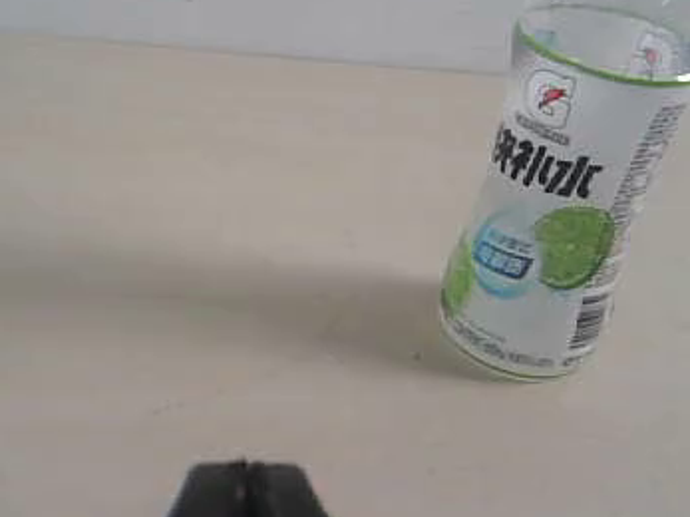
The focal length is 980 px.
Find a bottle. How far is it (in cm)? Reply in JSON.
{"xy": [569, 199], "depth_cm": 34.9}
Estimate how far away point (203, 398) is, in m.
0.381
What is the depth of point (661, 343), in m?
0.439
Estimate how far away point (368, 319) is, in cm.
43.2
